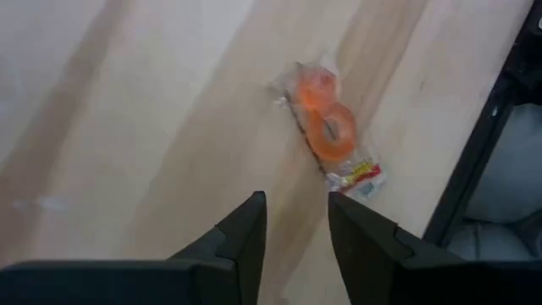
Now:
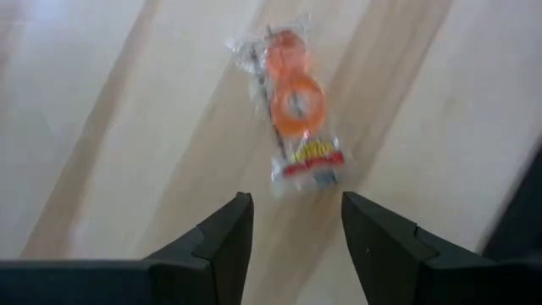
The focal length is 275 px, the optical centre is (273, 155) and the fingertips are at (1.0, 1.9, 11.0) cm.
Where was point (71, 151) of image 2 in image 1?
[43, 100]
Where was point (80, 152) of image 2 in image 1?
[54, 106]
